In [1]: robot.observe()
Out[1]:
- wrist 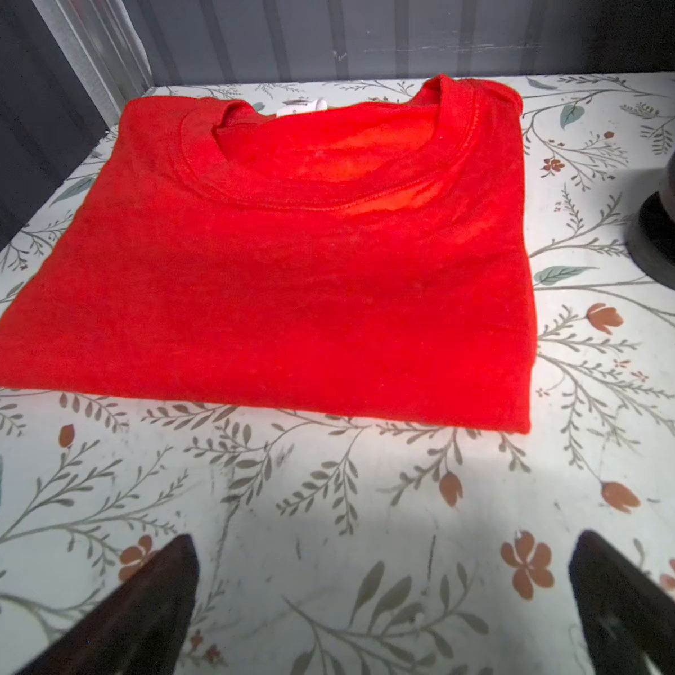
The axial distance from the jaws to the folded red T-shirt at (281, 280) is 0.104 m.
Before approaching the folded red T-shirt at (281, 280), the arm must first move 0.045 m left and 0.032 m up.
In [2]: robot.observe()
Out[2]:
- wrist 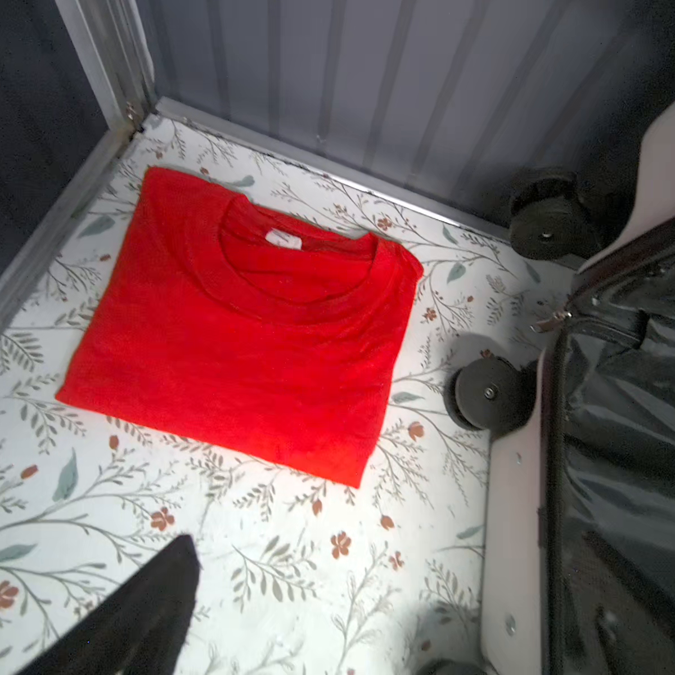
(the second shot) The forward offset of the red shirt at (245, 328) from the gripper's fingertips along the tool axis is 0.226 m.
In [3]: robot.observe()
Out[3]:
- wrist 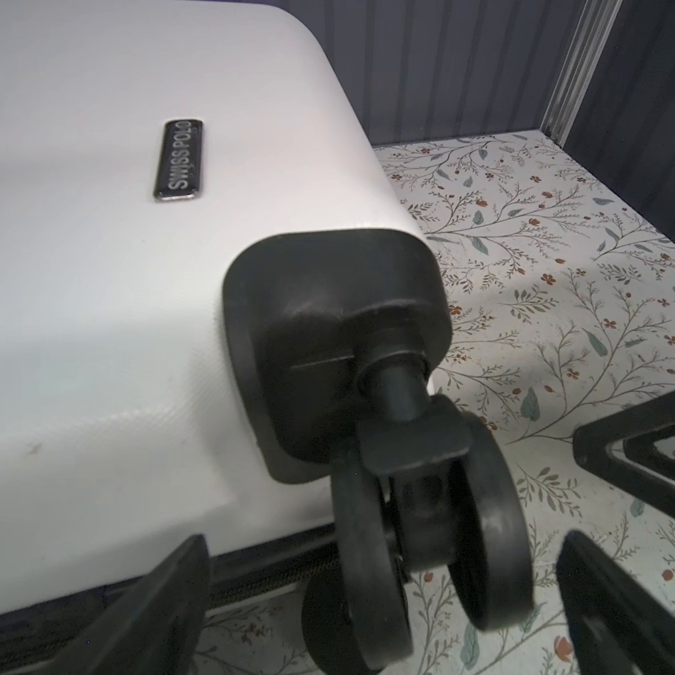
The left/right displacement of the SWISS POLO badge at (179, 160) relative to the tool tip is 0.072 m left.
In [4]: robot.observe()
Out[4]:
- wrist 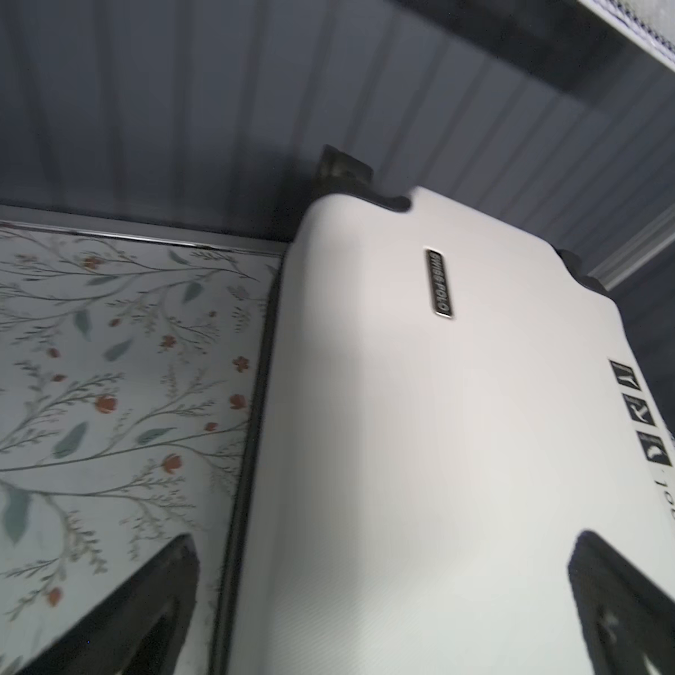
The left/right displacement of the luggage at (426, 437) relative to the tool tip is 0.024 m right.
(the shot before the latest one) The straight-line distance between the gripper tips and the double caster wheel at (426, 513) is 0.017 m.
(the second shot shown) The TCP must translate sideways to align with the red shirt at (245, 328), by 0.111 m left.
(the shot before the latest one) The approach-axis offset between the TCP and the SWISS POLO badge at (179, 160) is 0.090 m.
